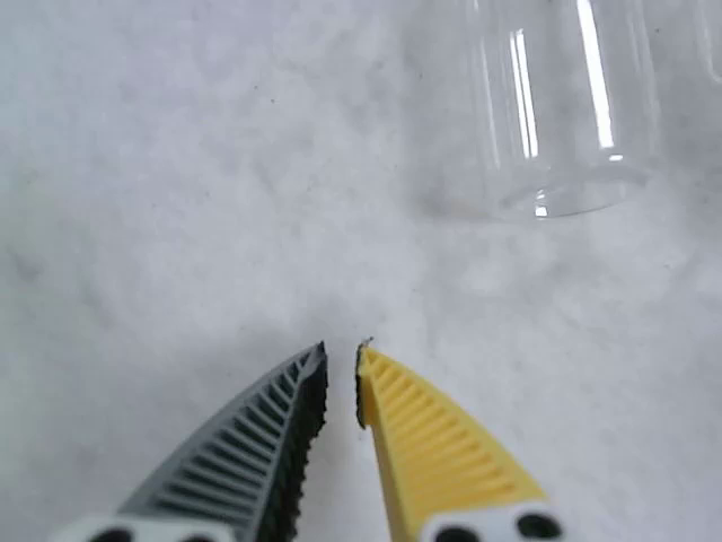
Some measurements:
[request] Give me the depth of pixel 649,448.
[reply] 14.1 centimeters
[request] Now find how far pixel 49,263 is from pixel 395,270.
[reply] 11.1 centimeters
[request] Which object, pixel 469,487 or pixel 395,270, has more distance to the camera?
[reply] Pixel 395,270
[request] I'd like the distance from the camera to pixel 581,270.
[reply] 15.1 centimeters
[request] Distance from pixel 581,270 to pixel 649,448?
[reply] 5.2 centimeters
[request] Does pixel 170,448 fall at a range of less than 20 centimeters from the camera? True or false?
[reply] True
